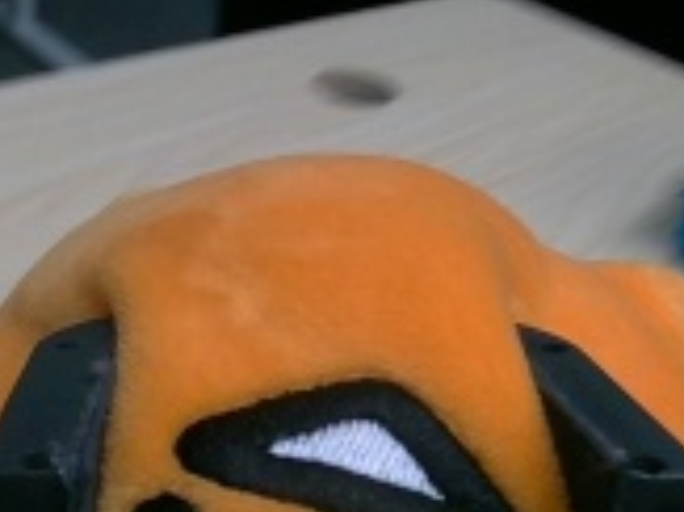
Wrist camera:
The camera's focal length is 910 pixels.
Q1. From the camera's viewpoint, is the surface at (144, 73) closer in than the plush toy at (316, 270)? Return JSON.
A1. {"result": false}

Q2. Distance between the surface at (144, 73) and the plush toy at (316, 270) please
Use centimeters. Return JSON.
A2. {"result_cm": 43.7}

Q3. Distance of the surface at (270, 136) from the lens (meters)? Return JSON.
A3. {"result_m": 0.473}

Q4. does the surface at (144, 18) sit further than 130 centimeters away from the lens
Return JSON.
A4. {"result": true}

